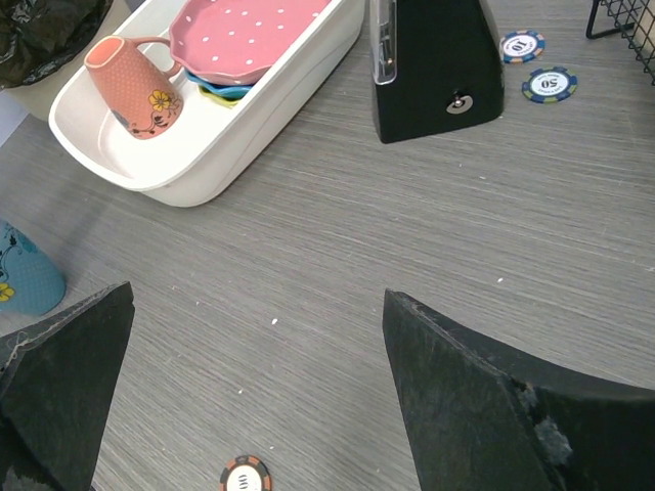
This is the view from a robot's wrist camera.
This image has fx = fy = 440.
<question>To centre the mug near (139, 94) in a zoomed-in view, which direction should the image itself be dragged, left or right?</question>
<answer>right</answer>
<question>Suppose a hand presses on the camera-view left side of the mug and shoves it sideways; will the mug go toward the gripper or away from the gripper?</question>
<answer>toward the gripper</answer>
